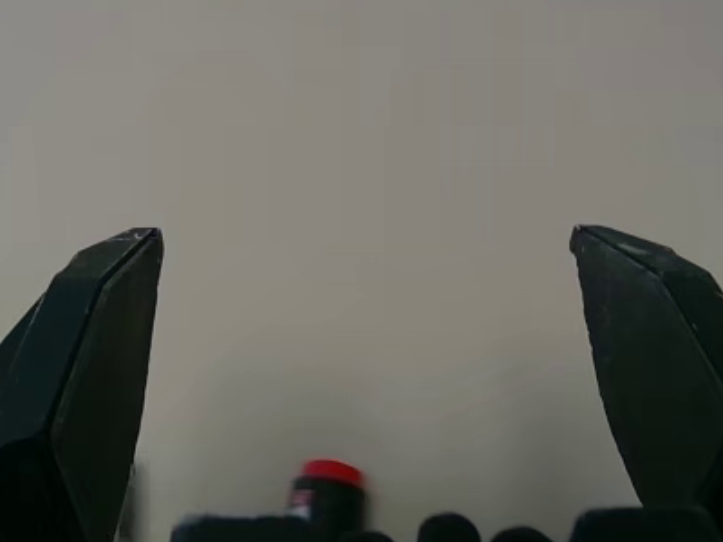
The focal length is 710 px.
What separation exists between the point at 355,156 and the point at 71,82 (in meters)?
0.113

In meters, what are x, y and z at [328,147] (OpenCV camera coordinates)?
(-0.012, -0.044, 0.252)

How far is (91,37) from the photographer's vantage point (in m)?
0.277

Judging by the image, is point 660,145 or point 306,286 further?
point 660,145

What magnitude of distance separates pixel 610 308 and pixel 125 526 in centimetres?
12.4

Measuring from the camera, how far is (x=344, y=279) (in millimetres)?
219

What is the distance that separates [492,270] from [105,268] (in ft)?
0.492

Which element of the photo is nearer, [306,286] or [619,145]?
[306,286]

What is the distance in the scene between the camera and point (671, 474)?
0.306 feet

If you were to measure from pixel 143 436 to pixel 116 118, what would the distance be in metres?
0.123

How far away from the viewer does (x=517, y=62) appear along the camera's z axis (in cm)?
29.0

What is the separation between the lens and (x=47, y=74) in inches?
10.27

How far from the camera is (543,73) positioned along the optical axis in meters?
0.287

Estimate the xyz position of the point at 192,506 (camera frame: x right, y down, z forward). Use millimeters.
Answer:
(-42, 57, 176)

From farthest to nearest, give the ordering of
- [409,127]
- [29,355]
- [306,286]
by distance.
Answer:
[409,127]
[306,286]
[29,355]

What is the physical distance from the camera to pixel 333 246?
22.6 cm

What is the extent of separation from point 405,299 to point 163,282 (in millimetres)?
73

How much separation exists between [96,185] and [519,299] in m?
0.142

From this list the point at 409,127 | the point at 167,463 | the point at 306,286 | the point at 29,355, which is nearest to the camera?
the point at 29,355

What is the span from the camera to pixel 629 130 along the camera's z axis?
0.889 ft

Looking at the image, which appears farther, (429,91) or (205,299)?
(429,91)

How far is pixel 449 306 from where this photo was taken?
217 mm

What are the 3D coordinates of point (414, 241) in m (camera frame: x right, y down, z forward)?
(0.017, -0.010, 0.231)
